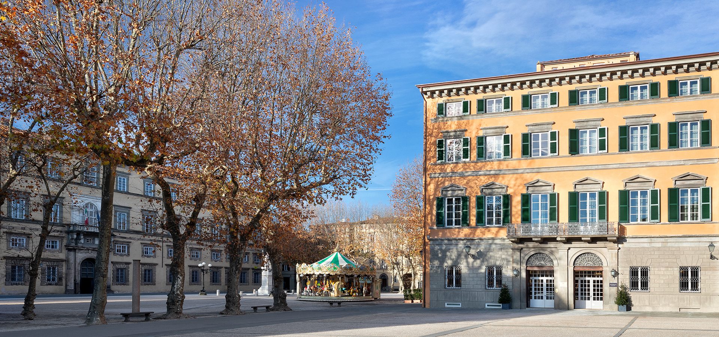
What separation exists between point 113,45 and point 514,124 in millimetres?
22355

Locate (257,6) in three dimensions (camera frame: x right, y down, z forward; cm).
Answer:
(-458, -727, 2944)

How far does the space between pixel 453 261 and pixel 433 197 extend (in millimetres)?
3859

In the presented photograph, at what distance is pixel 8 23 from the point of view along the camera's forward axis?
821 inches

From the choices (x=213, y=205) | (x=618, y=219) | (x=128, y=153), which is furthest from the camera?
(x=618, y=219)

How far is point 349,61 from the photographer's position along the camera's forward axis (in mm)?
32438

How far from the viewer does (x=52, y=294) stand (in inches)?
2344

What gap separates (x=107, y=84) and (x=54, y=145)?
454cm

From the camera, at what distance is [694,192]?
32781 millimetres

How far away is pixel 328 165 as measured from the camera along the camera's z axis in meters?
31.9

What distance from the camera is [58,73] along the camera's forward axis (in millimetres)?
20625

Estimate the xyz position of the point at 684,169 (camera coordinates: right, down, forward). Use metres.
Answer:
(16.34, 0.05, 32.97)

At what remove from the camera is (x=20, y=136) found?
2006 cm

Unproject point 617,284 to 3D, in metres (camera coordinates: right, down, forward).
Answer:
(13.20, 5.91, 33.59)

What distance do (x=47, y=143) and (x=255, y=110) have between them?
930cm

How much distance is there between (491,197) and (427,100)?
698 cm

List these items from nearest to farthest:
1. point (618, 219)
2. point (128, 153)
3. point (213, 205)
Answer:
point (128, 153)
point (213, 205)
point (618, 219)

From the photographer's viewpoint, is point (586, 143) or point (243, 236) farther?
point (586, 143)

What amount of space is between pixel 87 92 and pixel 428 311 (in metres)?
19.6

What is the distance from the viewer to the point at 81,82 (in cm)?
2005

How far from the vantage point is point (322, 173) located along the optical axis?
31.7 metres

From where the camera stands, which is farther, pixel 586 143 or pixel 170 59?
pixel 586 143

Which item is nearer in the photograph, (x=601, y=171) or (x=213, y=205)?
(x=213, y=205)
